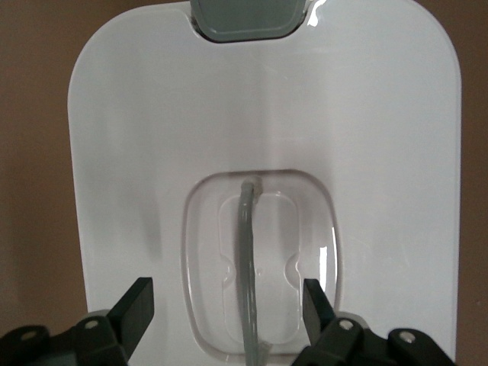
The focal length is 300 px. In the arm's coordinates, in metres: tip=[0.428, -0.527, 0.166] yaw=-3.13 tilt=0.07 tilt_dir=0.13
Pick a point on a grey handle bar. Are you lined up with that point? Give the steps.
Grey handle bar: at (248, 245)
Going straight down, the gripper lands at: (232, 282)
Gap right in the image ≈ 0.011 m
Gap up in the image ≈ 0.025 m
Image right, in the arm's axes = (cos(yaw), sin(yaw)) = (cos(-3.13), sin(-3.13)) = (-1.000, -0.012)
Image up, in the arm's axes = (-sin(yaw), cos(yaw)) = (0.012, -1.000)
Move = gap right * image right + gap up * image up = 0.011 * (-1.000, -0.012) + 0.025 * (0.012, -1.000) = (-0.011, -0.025) m
New position = tip + move = (0.428, -0.527) + (-0.011, -0.025) = (0.417, -0.552) m
Length of the move = sqrt((-0.011)^2 + (-0.025)^2) = 0.027 m
Lined up (within 0.02 m)? 0.027 >= 0.02, so no
